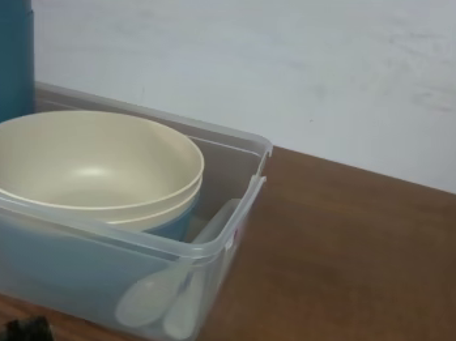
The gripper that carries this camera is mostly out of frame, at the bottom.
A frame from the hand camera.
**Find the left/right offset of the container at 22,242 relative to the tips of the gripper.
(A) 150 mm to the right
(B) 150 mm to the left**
B

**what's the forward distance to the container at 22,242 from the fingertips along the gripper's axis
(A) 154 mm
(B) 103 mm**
A

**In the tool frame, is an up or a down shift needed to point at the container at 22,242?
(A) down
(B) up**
A

